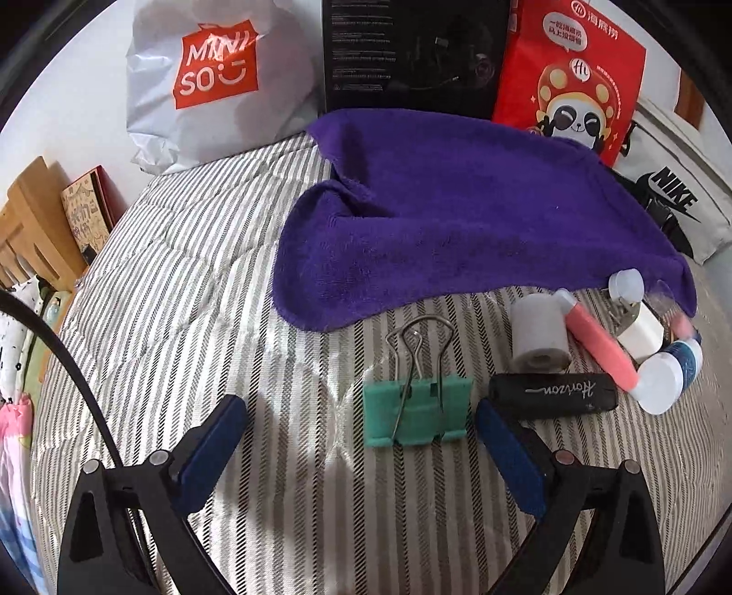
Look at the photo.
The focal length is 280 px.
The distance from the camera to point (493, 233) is 12.0 cm.
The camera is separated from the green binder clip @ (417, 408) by 10.1 cm.
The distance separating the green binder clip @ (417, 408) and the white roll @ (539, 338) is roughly 6.1 cm.
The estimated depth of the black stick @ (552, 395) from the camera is 10.2 cm.
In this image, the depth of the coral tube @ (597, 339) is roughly 11.5 cm.
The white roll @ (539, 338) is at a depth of 10.4 cm.
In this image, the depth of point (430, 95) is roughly 24.5 cm.
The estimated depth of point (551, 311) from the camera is 10.8 cm.
